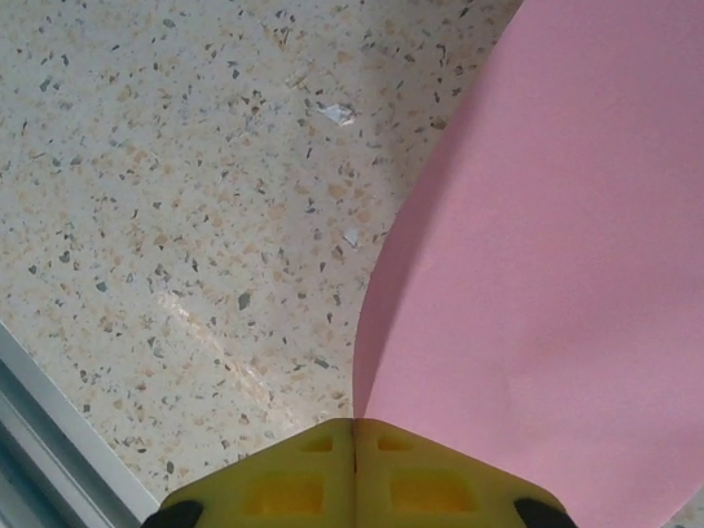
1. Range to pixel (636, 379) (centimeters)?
approximately 12 centimeters
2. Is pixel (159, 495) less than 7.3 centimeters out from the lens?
no
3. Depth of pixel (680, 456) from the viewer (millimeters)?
approximately 118 millimeters
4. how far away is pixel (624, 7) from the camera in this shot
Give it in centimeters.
approximately 12 centimeters
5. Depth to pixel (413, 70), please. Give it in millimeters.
approximately 138 millimeters
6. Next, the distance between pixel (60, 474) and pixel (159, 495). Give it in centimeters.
approximately 4 centimeters
